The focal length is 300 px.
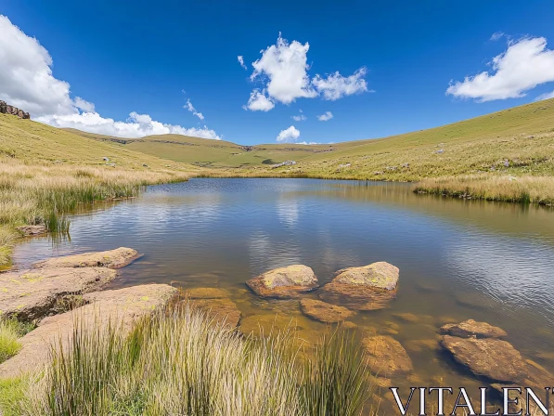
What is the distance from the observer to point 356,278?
8.39m

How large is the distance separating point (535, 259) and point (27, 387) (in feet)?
46.1

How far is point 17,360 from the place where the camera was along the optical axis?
12.3 feet

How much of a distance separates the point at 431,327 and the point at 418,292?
1921 millimetres

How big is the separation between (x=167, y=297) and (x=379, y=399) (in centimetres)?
474

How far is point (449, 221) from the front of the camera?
706 inches

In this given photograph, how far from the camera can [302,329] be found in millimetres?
6149

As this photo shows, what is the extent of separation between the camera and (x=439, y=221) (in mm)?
17948

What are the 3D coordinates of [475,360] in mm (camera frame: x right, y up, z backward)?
(3366, -2598, -5180)

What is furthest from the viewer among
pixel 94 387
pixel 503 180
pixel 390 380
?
pixel 503 180

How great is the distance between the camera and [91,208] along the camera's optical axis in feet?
67.9

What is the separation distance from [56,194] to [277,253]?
1676 cm

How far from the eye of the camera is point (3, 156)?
41.6m

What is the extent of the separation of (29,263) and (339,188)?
39179mm

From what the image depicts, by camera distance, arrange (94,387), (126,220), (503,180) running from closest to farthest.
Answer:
(94,387)
(126,220)
(503,180)

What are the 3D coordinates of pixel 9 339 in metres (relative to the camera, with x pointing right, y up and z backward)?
(-3.81, -1.87, -4.11)

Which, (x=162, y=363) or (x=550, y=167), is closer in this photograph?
(x=162, y=363)

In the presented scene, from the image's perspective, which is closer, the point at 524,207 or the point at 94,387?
the point at 94,387

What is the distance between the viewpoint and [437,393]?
4.52 meters

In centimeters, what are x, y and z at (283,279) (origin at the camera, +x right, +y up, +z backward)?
(17, -201, -831)

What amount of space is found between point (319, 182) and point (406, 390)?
5592cm

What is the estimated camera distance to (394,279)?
8468mm

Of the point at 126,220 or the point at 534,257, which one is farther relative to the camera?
the point at 126,220
